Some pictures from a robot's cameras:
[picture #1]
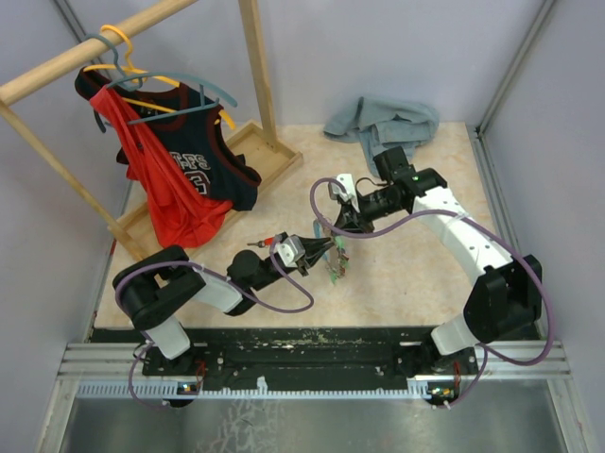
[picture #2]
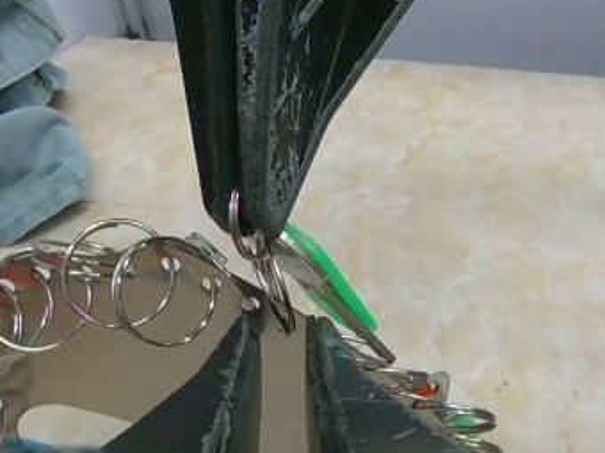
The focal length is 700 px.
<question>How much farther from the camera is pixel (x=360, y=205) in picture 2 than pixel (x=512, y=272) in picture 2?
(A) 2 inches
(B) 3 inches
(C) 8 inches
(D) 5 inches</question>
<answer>B</answer>
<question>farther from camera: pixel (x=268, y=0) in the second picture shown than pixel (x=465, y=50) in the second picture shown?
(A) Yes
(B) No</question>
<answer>B</answer>
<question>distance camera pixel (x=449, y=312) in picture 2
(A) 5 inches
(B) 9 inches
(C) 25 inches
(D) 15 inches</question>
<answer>D</answer>
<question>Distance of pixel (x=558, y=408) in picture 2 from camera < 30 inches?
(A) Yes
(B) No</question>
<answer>A</answer>
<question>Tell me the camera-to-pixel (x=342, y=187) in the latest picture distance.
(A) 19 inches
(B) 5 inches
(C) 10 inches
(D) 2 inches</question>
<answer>A</answer>
